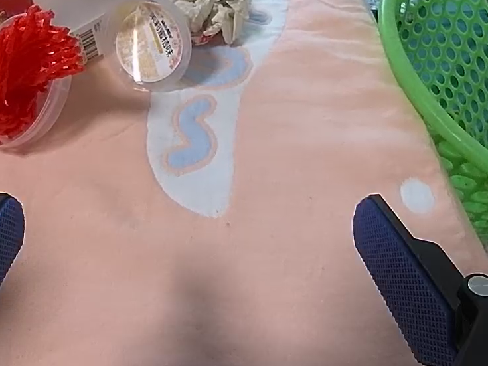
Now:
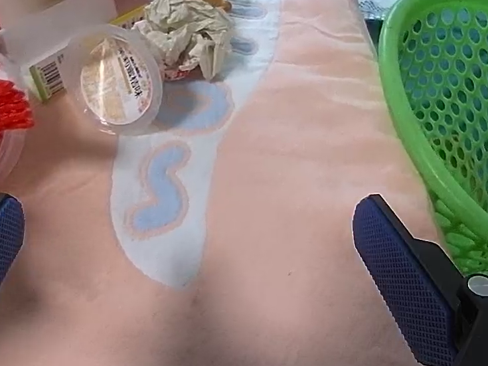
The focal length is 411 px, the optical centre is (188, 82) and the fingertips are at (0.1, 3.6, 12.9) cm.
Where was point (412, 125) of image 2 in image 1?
[411, 75]
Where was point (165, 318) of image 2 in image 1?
[201, 242]
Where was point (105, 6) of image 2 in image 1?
out of view
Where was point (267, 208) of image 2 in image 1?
[286, 146]
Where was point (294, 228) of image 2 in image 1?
[310, 162]
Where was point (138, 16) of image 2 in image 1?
out of view
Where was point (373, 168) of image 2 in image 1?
[377, 112]
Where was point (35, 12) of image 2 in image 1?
out of view
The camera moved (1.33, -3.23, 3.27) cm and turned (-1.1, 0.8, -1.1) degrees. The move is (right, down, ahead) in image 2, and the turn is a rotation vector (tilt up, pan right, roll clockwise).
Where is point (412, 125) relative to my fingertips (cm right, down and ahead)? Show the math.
In image 1: (411, 75)
Lens distortion: too large to triangulate
Depth by eye: about 21.1 cm
Right of the camera: about 13.0 cm
Down from the camera: about 2.5 cm
From the fingertips = (right, down, depth) - fingertips = (13.0, 2.5, 21.1) - (0.1, 3.6, 12.9) = (12.9, -1.1, 8.2) cm
Is that point where the fingertips would close? no
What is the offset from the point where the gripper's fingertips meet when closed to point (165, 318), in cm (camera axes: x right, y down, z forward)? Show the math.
In image 1: (201, 242)
Lens distortion: too large to triangulate
Depth by eye: about 16.8 cm
Right of the camera: about -1.1 cm
Down from the camera: about 11.0 cm
From the fingertips = (right, down, depth) - fingertips = (-1.1, 11.0, 16.8) - (0.1, 3.6, 12.9) = (-1.2, 7.4, 3.9) cm
Is that point where the fingertips would close? no
